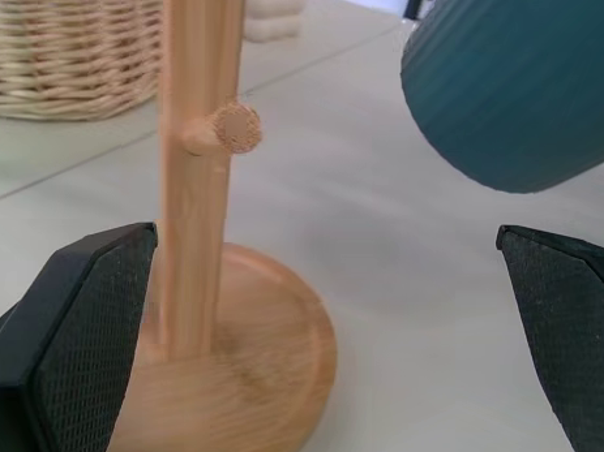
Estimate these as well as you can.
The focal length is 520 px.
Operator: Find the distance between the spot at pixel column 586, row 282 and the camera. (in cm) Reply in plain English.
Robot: The z-distance from the camera to the spot at pixel column 586, row 282 is 7.7 centimetres.
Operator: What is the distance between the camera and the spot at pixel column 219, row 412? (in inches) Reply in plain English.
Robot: The depth of the spot at pixel column 219, row 412 is 7.7 inches.
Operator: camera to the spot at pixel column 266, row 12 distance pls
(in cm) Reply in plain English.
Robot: Measured from the camera, the spot at pixel column 266, row 12 is 55.0 centimetres away.
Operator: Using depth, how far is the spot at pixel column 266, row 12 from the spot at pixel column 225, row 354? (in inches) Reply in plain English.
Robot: Going straight from the spot at pixel column 266, row 12 to the spot at pixel column 225, row 354 covers 17.4 inches.
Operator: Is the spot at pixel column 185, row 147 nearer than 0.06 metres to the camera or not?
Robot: No.
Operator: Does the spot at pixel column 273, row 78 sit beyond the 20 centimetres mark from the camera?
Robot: Yes.
